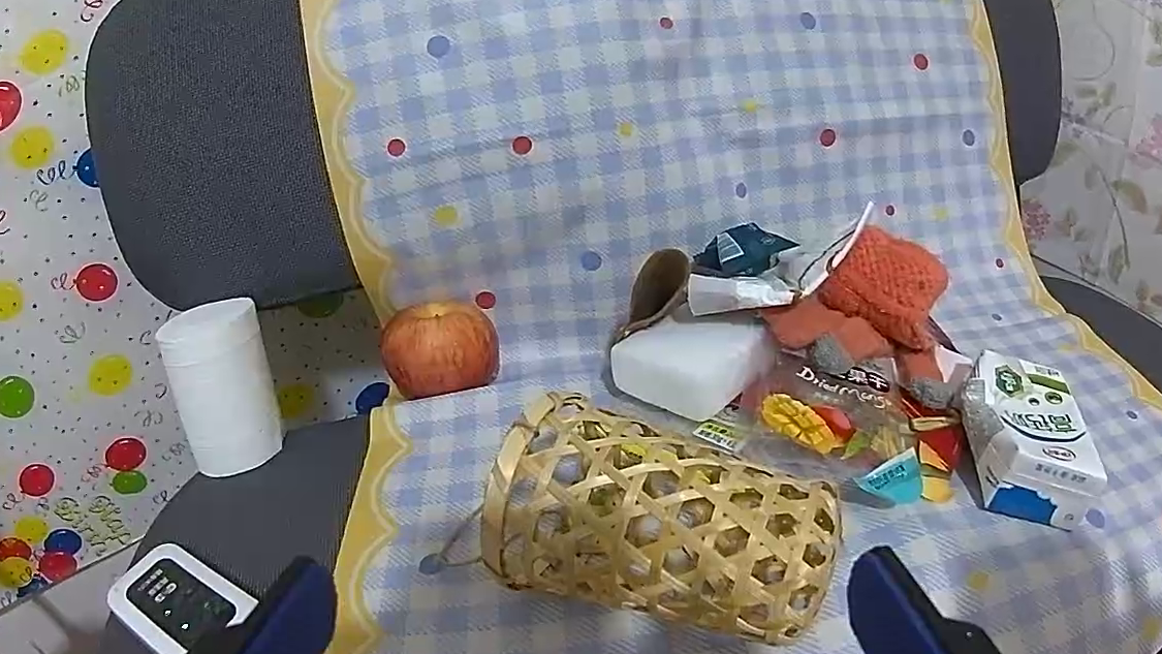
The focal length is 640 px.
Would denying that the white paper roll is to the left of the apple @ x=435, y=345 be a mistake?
Yes.
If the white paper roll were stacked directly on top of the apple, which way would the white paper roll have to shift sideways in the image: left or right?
Right.
